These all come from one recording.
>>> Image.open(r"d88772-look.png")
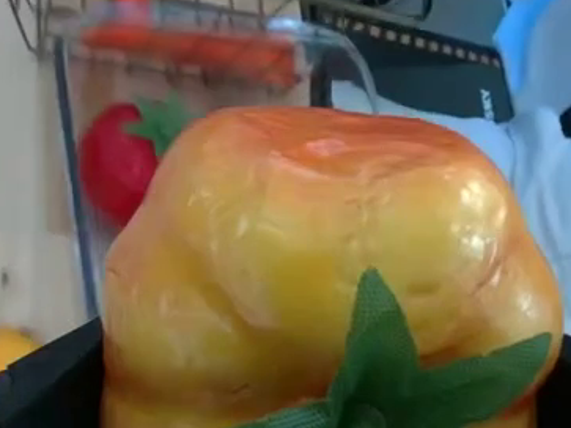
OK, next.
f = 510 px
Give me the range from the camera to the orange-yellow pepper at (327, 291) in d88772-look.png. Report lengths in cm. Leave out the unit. 6.4
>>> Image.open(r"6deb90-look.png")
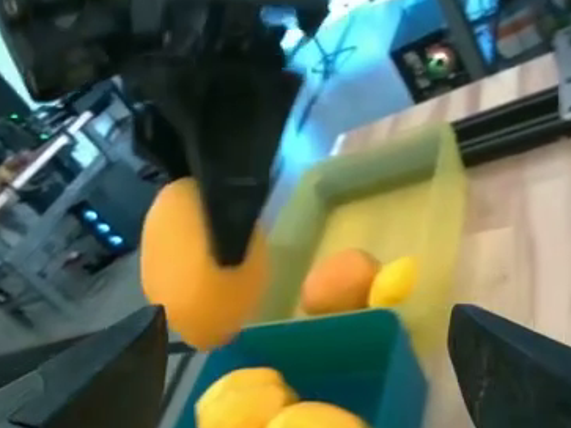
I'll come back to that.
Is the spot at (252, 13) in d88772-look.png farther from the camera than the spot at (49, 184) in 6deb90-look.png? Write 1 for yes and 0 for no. 0
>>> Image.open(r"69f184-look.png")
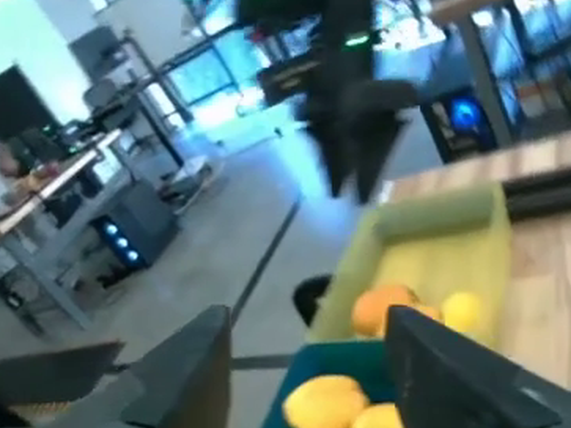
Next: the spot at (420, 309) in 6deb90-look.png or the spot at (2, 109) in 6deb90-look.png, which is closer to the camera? spot at (420, 309) in 6deb90-look.png
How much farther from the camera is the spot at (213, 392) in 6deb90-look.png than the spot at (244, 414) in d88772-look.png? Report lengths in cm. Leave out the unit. 32.9
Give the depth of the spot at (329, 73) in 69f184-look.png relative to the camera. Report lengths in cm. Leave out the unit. 41.9
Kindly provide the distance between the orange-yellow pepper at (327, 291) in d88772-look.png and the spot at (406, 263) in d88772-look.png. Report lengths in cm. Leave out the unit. 1.1
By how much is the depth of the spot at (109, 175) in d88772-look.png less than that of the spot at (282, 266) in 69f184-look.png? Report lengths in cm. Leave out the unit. 241.8
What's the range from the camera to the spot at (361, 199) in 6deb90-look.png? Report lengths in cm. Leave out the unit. 63.1
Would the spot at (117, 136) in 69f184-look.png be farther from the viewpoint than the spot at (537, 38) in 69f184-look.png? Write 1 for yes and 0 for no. 1
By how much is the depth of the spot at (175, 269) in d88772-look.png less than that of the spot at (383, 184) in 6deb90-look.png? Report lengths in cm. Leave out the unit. 54.5
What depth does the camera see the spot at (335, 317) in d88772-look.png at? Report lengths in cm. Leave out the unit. 6.4
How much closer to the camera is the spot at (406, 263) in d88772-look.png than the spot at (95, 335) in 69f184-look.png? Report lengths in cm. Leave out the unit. 302.8
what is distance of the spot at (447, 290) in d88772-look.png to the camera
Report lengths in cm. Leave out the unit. 6.6
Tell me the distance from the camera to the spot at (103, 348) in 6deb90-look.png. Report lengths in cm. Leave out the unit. 8.1
